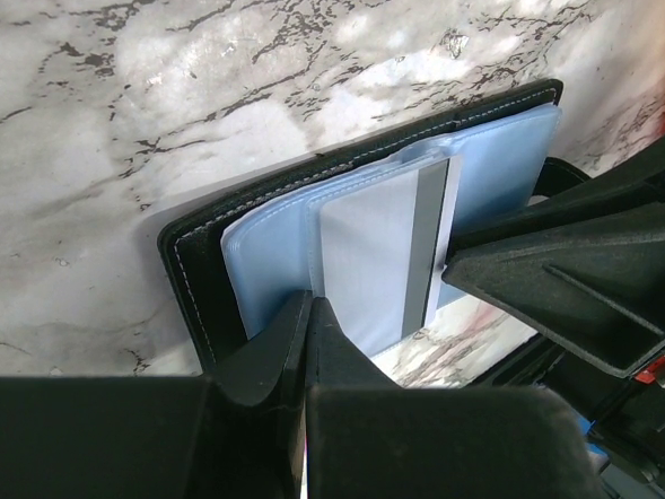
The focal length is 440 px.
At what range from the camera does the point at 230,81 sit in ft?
0.319

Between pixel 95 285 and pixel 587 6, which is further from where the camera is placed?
pixel 587 6

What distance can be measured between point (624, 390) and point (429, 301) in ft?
1.070

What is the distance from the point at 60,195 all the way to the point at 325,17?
0.070m

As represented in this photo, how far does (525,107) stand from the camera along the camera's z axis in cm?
16.3

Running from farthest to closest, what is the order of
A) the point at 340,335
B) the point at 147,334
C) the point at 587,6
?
the point at 587,6, the point at 147,334, the point at 340,335

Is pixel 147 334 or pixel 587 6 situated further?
pixel 587 6

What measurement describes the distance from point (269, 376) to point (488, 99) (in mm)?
125

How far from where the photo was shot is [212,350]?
0.132m

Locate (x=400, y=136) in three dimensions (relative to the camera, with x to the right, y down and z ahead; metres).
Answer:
(0.021, -0.035, 0.137)

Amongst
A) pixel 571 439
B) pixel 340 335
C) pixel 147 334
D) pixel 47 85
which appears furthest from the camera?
pixel 147 334

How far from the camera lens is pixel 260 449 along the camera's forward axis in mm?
52

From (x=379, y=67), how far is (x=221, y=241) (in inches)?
2.48

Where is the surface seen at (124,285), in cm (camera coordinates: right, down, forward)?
(-5.3, 0.9, 11.1)

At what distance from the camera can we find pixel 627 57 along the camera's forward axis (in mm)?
199

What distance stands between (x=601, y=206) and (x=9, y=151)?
183 mm

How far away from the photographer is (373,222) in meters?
0.141

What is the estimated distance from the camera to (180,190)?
105 millimetres

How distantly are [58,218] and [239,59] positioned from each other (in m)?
0.052

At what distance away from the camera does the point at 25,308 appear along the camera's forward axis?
0.099 m

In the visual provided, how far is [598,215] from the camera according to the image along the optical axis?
16.8cm

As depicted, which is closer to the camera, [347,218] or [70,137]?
[70,137]

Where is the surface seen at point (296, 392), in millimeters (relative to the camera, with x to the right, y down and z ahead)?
(-6, 23, 70)
